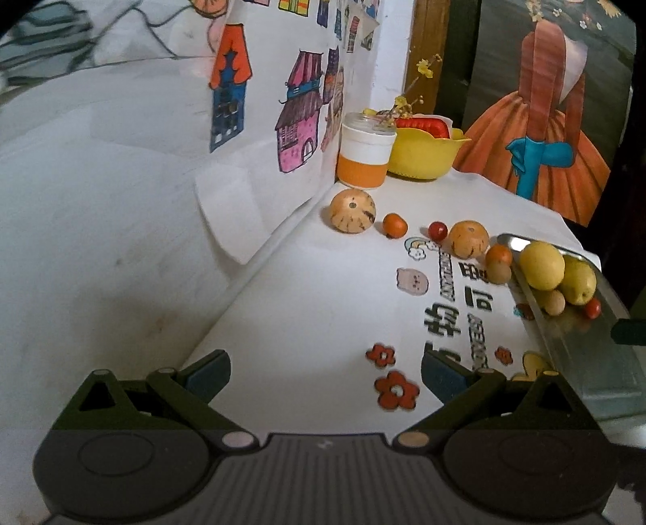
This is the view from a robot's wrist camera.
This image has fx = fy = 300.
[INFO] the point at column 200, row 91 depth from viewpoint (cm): 12.4
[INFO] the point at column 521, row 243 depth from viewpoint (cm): 35.0
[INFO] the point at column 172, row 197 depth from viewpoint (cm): 13.7
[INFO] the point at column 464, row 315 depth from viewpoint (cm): 24.2
